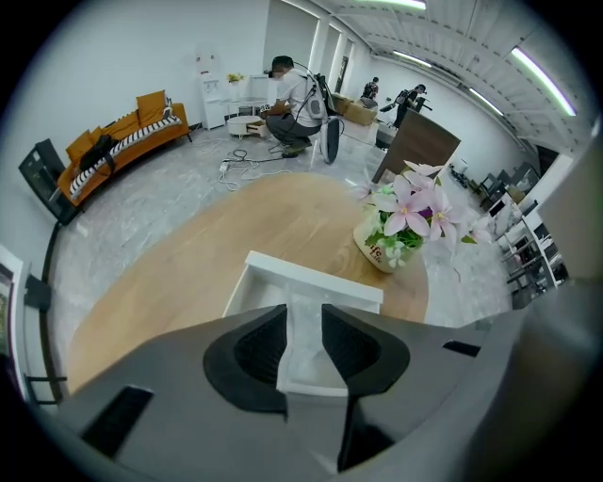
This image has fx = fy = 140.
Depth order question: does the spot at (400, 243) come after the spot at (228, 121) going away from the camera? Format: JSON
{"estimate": false}
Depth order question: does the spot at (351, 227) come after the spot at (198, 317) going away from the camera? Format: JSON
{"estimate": true}
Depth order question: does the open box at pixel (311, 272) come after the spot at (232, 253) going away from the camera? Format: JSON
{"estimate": false}
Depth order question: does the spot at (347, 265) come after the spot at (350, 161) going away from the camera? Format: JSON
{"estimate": false}
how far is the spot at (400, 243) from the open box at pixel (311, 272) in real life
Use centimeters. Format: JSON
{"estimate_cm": 12.5}
